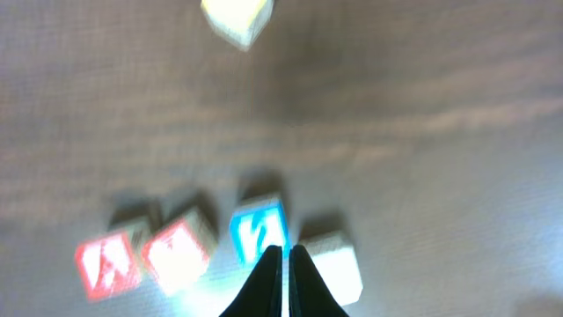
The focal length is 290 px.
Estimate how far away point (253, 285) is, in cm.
6.6
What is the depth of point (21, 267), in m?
0.187
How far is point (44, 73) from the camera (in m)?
0.182
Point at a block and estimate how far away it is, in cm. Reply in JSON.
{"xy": [259, 225], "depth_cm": 16.0}
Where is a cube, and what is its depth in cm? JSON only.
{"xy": [179, 251], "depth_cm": 16.0}
